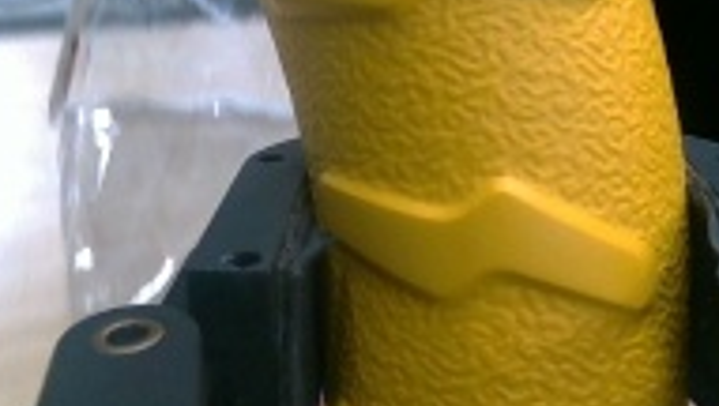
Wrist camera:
How far back from the lens is the surface at [5, 238]?
=> 416 mm
Would you say the surface at [148, 253] or the surface at [178, 114] is farther from the camera?
=> The surface at [178, 114]
what is distance of the surface at [50, 118] to the camera
=> 503 mm
Distance of the surface at [133, 171] from the lens?
=> 476 mm
Estimate, in the real 3D scene, the distance from the surface at [84, 77] to the surface at [148, 253].
=> 127 mm
Compute the norm of the vector from the surface at [5, 238] to the surface at [126, 219].
=> 58 mm
How far away from the viewer does the surface at [126, 219] sit?
=> 444 mm
Is distance camera to the surface at [84, 77] smaller than 200 mm?
=> No
